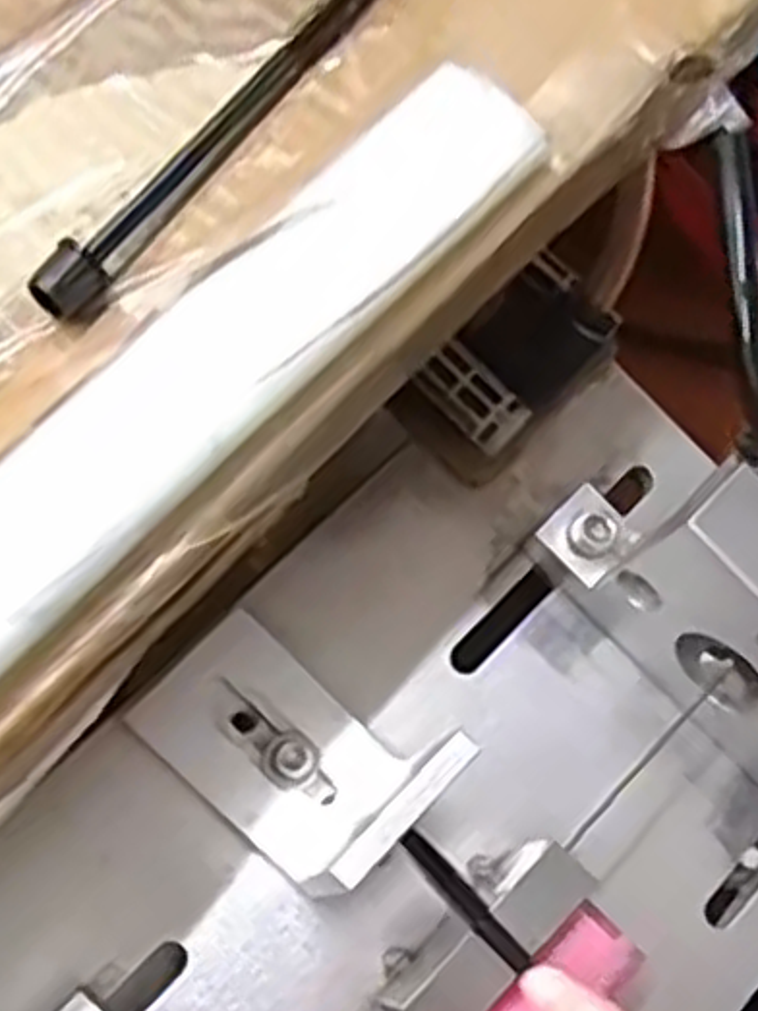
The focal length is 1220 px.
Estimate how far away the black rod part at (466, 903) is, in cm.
25.8
